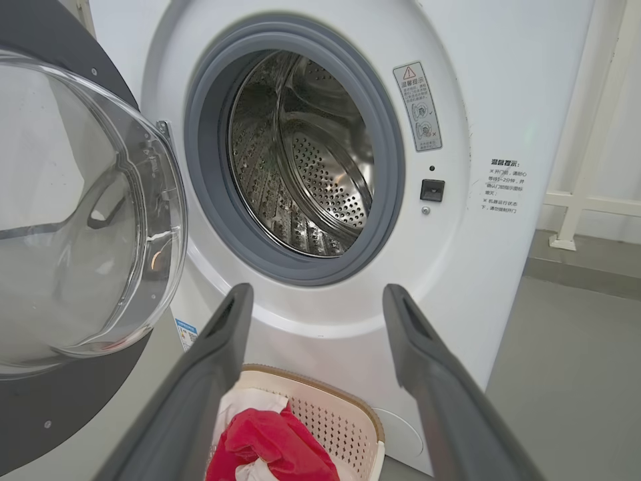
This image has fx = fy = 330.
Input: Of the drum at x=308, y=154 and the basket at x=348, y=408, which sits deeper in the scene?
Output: drum
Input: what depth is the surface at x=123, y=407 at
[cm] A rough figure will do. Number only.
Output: 66
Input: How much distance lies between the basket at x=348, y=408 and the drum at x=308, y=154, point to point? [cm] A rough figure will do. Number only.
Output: 62
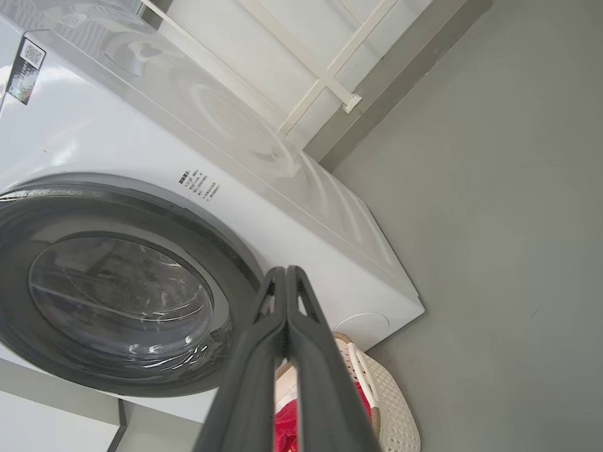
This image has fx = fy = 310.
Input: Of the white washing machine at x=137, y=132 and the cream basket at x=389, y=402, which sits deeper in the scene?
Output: cream basket
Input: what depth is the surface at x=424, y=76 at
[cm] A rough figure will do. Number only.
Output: 118
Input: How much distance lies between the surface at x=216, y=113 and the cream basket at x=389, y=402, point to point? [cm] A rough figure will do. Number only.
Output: 56
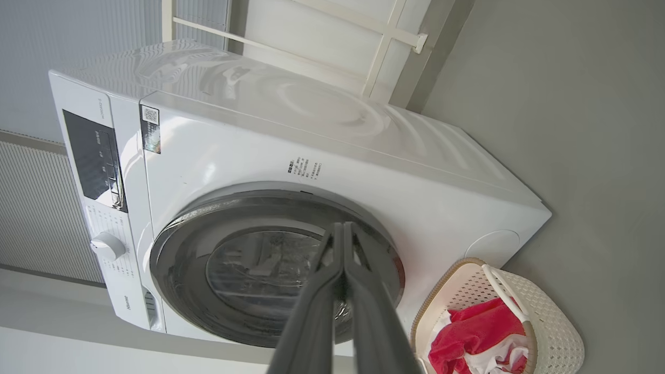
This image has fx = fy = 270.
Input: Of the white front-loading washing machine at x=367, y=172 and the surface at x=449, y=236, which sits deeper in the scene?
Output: surface at x=449, y=236
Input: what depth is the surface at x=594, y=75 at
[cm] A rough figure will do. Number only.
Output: 51
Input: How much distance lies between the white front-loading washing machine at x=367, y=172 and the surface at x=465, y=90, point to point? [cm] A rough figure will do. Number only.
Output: 71
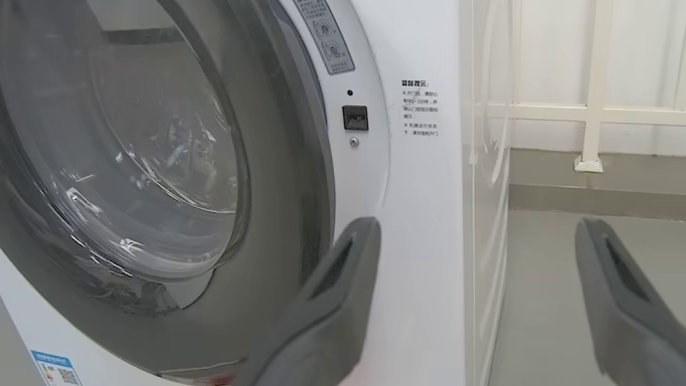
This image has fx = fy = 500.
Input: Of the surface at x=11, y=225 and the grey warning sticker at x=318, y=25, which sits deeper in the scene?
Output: surface at x=11, y=225
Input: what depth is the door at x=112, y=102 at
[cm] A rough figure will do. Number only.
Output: 61
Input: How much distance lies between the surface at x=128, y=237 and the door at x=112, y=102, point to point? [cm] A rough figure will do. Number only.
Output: 15
